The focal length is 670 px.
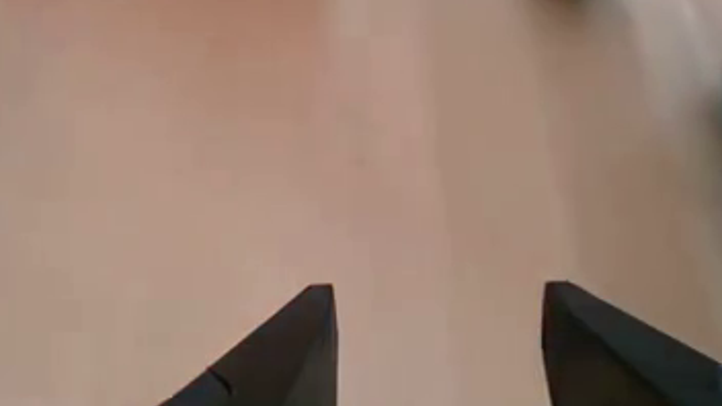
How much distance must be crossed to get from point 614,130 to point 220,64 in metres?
0.147

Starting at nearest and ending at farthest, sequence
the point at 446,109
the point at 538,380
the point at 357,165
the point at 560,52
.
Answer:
the point at 538,380 < the point at 357,165 < the point at 446,109 < the point at 560,52

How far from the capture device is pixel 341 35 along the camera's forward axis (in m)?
0.239

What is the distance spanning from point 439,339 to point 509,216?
0.172 ft

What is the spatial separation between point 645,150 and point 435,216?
0.098m

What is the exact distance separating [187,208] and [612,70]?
0.594 feet

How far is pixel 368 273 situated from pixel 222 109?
0.225ft

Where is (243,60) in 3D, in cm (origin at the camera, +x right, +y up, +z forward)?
(-3.9, 4.7, 22.0)

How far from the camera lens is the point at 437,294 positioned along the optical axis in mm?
194

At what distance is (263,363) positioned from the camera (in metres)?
0.076

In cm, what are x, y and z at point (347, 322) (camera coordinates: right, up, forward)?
(-0.4, -3.3, 18.2)

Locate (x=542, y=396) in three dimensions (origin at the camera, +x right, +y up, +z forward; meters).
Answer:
(0.051, -0.055, 0.187)

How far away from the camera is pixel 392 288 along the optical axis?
19.1 centimetres

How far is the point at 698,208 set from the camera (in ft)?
0.797

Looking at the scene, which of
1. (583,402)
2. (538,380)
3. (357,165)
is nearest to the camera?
(583,402)

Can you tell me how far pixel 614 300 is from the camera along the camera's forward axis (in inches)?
8.29

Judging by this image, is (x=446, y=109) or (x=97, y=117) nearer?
(x=97, y=117)

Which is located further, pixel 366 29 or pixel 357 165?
pixel 366 29

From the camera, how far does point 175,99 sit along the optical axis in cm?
20.5

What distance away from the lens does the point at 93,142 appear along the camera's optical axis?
0.620 feet

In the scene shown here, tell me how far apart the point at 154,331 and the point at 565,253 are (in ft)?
0.420

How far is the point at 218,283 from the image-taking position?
6.99 inches

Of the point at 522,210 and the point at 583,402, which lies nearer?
the point at 583,402
